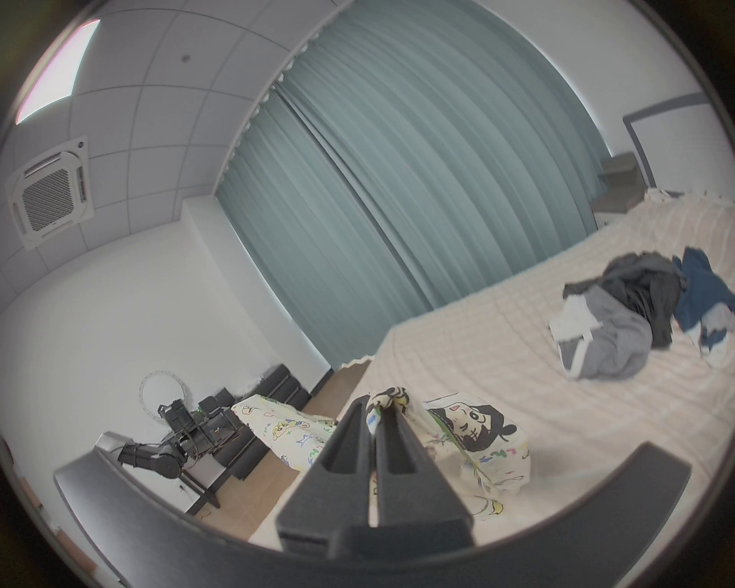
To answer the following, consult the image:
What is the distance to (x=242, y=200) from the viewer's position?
6.355ft

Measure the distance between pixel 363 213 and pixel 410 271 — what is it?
0.56 m

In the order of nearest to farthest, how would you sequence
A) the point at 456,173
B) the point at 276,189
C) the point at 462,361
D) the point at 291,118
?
1. the point at 462,361
2. the point at 456,173
3. the point at 291,118
4. the point at 276,189

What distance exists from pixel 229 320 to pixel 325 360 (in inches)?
50.44

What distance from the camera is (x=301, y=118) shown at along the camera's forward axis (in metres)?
1.28

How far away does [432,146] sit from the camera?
1.05 metres

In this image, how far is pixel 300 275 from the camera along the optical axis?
1.99 m

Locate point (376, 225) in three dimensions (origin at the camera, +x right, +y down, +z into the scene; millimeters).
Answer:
(68, -510, 1434)

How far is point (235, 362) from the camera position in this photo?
1876 millimetres

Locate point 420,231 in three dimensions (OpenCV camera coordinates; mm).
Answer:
(370, -436, 1314)

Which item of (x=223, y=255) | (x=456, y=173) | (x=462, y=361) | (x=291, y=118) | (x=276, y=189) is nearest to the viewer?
(x=462, y=361)

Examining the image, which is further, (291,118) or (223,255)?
(223,255)

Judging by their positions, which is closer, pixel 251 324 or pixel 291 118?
pixel 291 118

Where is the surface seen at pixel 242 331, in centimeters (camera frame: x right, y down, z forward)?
(-148.4, 45.1, 209.4)

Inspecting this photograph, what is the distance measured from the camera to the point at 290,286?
212.0cm

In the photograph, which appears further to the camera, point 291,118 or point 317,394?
point 317,394

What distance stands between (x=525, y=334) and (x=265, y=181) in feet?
7.63

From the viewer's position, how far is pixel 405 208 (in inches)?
50.85

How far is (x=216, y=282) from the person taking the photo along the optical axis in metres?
1.97

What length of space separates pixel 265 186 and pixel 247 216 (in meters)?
0.49

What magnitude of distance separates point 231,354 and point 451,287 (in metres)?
2.31

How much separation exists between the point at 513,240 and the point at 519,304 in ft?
2.04

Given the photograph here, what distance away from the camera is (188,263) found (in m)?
1.85
